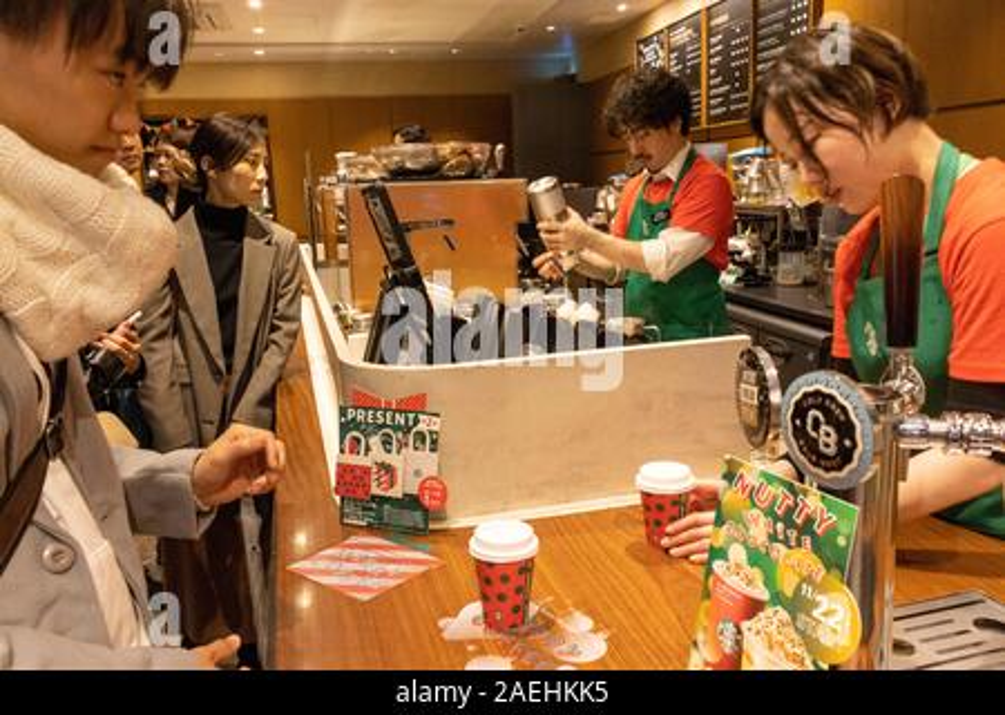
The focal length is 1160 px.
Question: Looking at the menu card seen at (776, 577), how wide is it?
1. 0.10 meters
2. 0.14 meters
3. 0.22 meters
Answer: 2

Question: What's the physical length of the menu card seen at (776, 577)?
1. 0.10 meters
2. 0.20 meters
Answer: 2

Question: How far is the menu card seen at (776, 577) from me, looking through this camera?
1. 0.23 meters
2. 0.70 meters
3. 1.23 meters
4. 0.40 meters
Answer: 3

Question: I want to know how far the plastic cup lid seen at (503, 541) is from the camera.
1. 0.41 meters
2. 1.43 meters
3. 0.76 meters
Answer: 2

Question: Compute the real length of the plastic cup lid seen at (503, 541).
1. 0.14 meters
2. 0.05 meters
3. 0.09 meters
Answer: 3

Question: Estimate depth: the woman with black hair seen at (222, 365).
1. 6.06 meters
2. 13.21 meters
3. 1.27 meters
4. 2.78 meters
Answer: 4

